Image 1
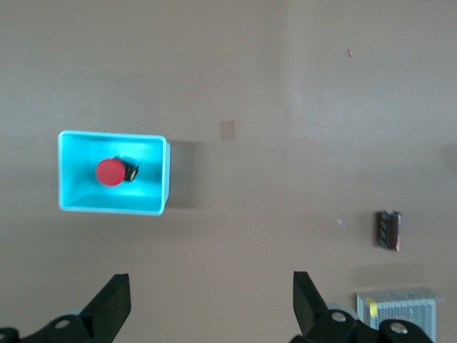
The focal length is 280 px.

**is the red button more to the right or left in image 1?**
left

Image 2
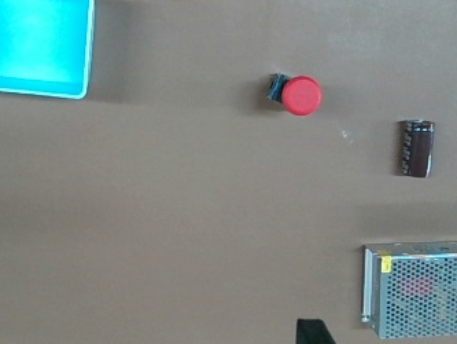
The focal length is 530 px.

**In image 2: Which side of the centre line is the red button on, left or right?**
right

